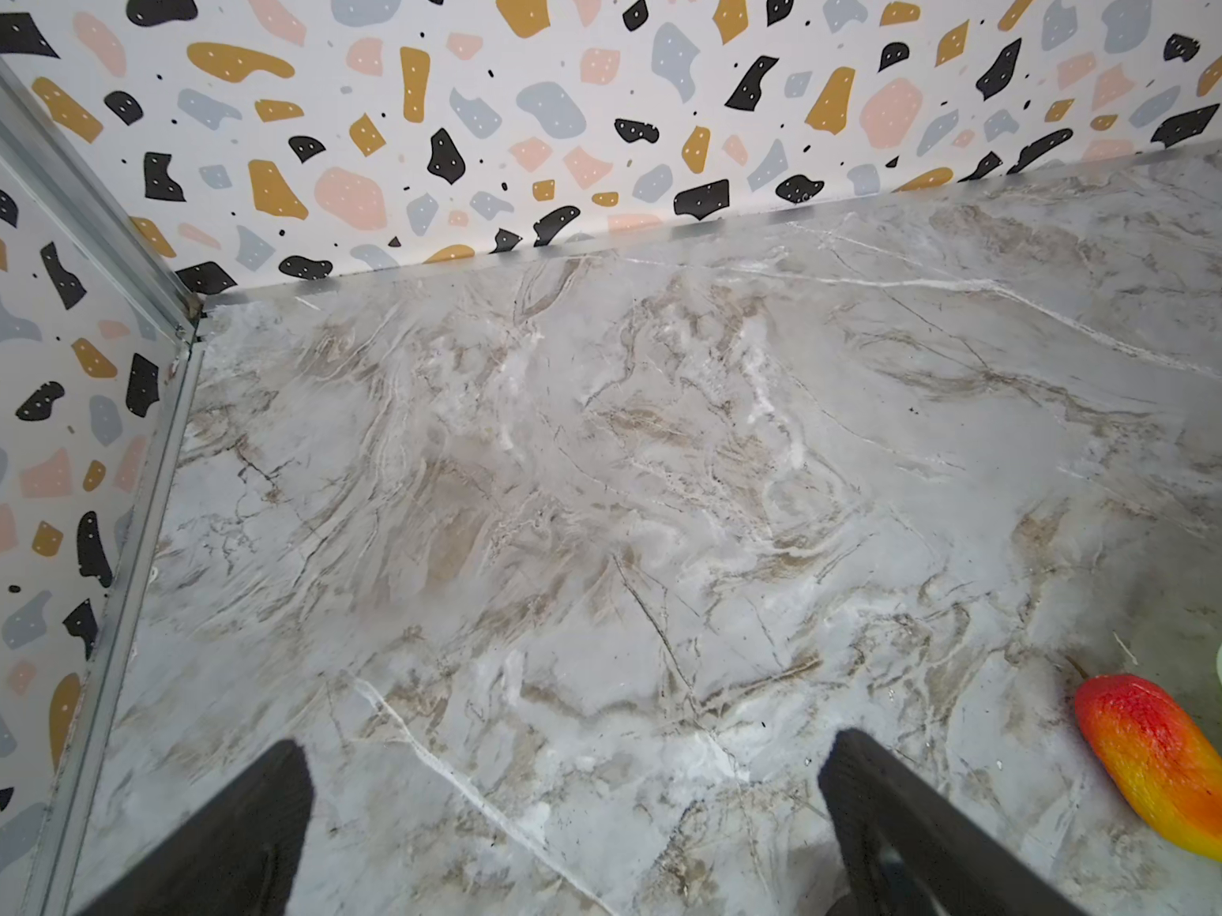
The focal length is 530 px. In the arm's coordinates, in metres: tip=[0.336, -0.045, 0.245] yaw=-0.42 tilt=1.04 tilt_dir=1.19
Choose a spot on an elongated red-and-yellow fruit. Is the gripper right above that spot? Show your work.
Elongated red-and-yellow fruit: pixel (1173, 779)
Going straight down, the gripper lands at: (589, 813)
Error right in the picture ~ 0.283 m
Error up in the picture ~ 0.009 m
Picture right, in the arm's axes = (cos(yaw), sin(yaw)) = (cos(-0.42), sin(-0.42)) = (0.913, -0.408)
Picture up, in the arm's axes = (-sin(yaw), cos(yaw)) = (0.408, 0.913)
Move = error right * picture right + error up * picture up = 0.283 * (0.913, -0.408) + 0.009 * (0.408, 0.913) = (0.262, -0.107) m
Goal = tip + move = (0.336, -0.045) + (0.262, -0.107) = (0.598, -0.152) m
Length of the move = sqrt(0.262**2 + (-0.107)**2) = 0.283 m
Lined up (within 0.02 m)? 0.283 >= 0.02, so no
